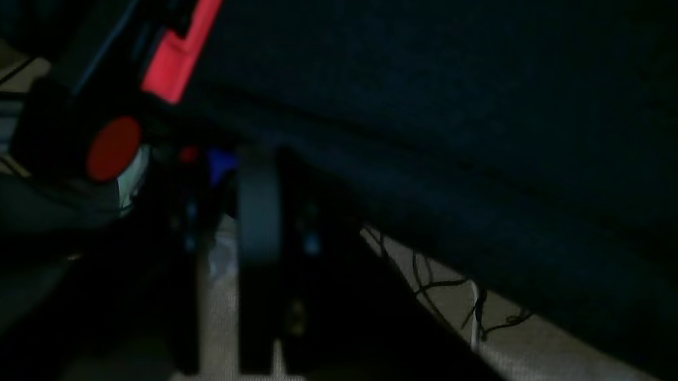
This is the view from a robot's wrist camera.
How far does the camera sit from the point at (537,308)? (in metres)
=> 0.157m
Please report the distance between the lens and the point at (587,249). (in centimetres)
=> 15.0cm
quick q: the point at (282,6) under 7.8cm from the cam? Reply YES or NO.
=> NO
